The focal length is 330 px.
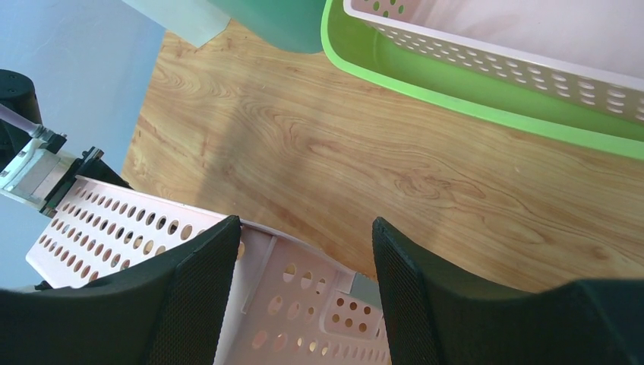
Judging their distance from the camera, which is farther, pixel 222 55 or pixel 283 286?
pixel 222 55

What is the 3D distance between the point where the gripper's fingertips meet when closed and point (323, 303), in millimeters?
53

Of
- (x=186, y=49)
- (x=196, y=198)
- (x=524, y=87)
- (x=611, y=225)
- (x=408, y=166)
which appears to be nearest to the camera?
(x=611, y=225)

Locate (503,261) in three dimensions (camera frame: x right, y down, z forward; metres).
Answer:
(0.143, 0.063, 0.251)

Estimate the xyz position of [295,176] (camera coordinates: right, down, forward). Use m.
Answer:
(-0.030, -0.005, 0.408)

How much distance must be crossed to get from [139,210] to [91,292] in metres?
0.16

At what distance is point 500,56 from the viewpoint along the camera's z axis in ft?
0.66

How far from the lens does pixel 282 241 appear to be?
0.16 meters

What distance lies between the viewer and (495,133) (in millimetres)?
270

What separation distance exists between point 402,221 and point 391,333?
0.21m

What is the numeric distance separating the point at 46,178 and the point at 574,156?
42.1 cm

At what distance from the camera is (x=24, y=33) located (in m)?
0.62

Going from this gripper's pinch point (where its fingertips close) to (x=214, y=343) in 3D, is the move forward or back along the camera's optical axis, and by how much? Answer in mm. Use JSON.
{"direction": "back", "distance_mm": 35}

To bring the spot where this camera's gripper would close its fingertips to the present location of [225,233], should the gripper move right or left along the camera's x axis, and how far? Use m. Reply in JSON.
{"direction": "left", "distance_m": 0.030}

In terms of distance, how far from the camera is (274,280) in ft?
0.50

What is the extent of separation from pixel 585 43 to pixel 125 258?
34.6cm

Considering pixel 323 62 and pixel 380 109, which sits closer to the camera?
pixel 380 109

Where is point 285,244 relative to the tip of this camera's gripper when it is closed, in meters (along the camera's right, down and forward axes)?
(-0.010, 0.011, 0.008)

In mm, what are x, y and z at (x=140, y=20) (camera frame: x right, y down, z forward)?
(-408, -365, 737)

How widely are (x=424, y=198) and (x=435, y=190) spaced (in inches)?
0.48

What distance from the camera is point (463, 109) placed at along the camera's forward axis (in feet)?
0.68

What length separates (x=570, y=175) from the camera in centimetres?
23.3

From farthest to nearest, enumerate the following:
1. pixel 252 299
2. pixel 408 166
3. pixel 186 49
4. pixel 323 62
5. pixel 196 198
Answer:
1. pixel 186 49
2. pixel 196 198
3. pixel 323 62
4. pixel 408 166
5. pixel 252 299

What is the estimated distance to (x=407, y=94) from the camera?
0.24 meters

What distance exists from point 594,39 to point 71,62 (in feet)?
2.84

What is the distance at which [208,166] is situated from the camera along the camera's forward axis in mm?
537

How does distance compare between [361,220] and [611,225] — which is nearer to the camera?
[611,225]
